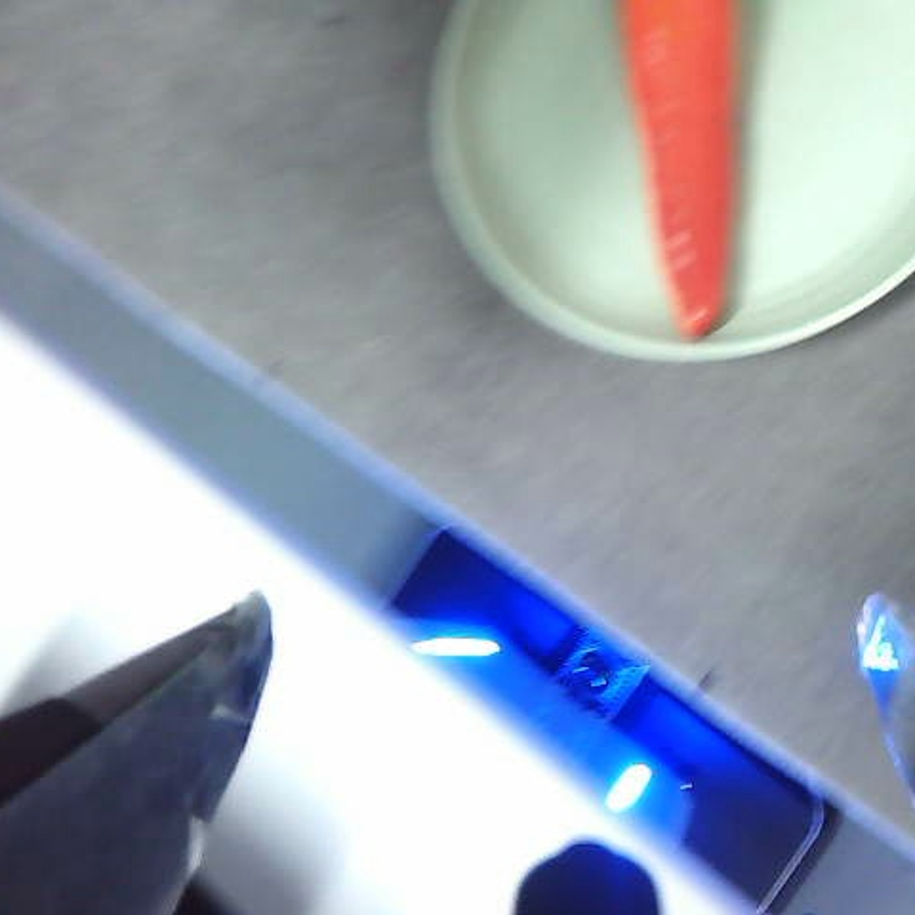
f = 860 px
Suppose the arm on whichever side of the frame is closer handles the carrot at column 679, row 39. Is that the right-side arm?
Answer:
Yes
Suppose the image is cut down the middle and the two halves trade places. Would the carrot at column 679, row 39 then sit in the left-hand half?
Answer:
Yes
